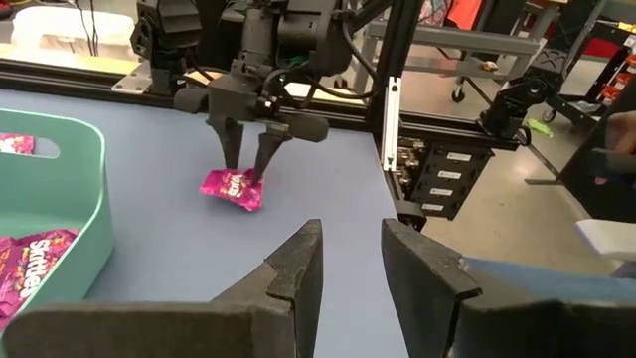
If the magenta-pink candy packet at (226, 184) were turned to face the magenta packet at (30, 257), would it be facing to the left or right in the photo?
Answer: Left
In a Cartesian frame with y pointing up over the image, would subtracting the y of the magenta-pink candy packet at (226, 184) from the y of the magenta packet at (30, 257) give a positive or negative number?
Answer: Negative
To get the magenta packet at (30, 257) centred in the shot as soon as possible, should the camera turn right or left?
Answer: Left
